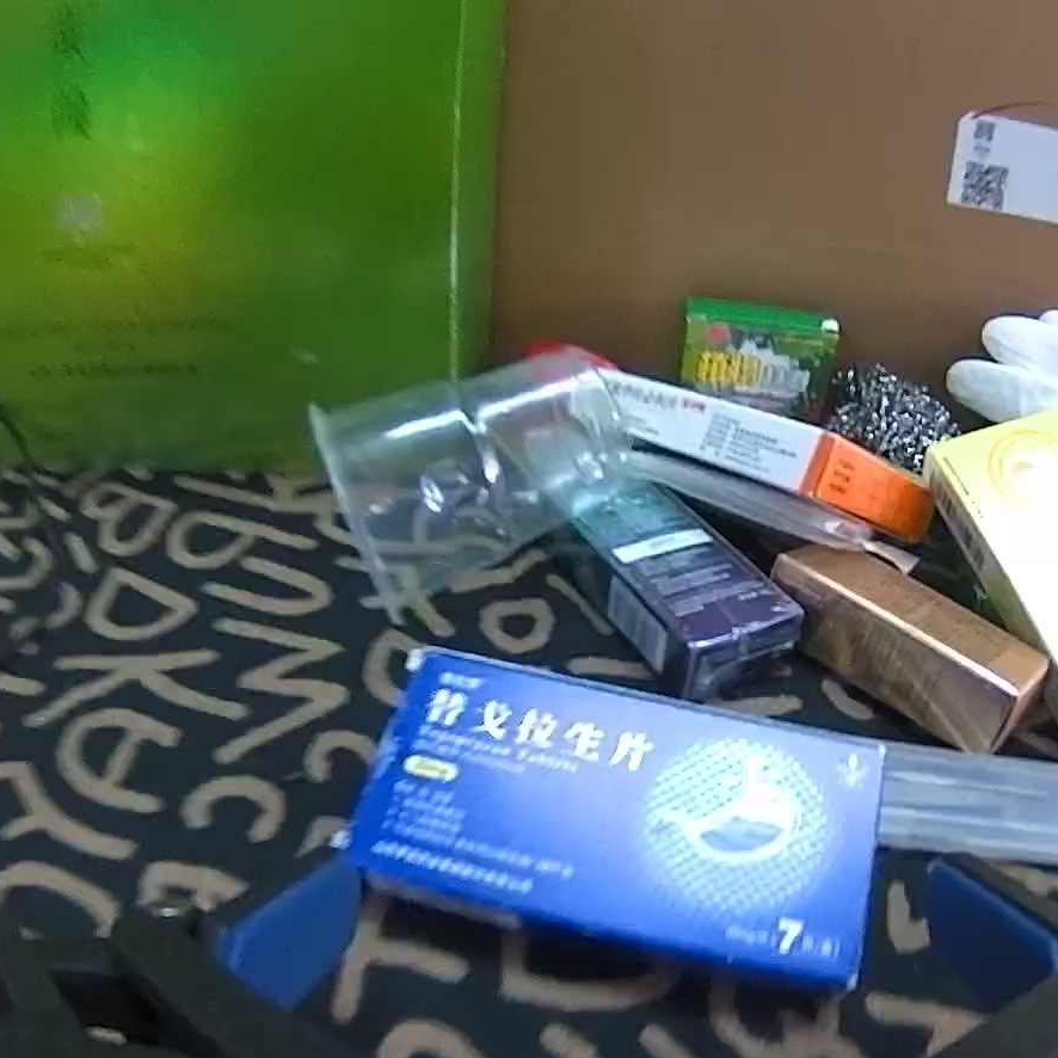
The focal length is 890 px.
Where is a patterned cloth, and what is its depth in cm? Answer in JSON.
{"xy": [182, 736], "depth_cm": 21.2}
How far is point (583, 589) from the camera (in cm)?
26.9
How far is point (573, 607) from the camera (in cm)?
26.6
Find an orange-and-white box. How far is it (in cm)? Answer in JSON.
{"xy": [758, 446], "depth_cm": 25.1}
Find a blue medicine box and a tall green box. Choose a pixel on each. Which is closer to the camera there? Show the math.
Blue medicine box: at (540, 795), depth ~ 18.3 cm
Tall green box: at (161, 186), depth ~ 23.3 cm
Depths: 18.3 < 23.3
Closer to the camera: blue medicine box
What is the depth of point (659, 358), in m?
0.354
